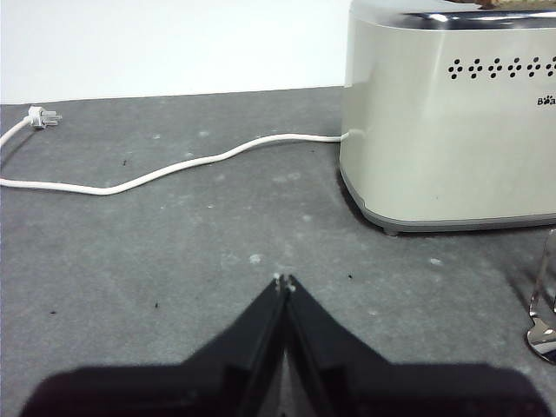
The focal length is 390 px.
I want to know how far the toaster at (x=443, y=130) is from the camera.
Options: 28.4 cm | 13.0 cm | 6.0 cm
28.4 cm
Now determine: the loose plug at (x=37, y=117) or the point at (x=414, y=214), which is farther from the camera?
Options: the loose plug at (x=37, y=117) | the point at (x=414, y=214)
the loose plug at (x=37, y=117)
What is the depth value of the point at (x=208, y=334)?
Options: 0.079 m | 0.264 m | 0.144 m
0.264 m
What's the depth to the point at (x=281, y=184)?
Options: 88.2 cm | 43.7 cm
43.7 cm
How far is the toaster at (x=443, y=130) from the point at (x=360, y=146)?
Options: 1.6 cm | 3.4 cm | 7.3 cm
7.3 cm
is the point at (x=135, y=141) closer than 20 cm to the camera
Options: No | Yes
No
